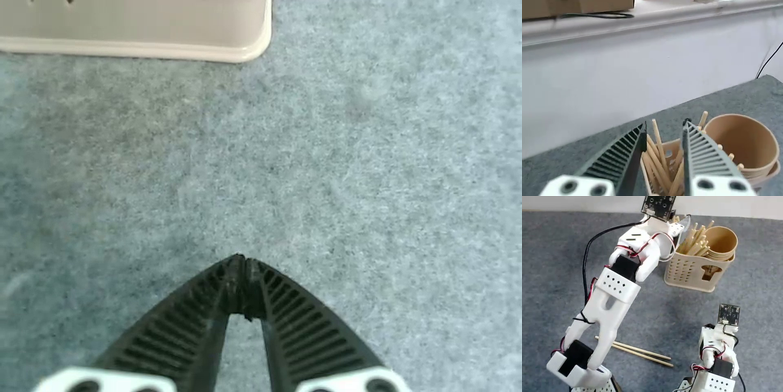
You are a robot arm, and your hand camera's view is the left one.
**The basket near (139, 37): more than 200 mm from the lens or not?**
no

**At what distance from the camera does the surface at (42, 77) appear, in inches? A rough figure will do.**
7 in

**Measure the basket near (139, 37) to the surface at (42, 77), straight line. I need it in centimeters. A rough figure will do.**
5 cm

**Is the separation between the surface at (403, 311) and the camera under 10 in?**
yes

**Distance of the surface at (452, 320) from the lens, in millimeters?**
151 mm

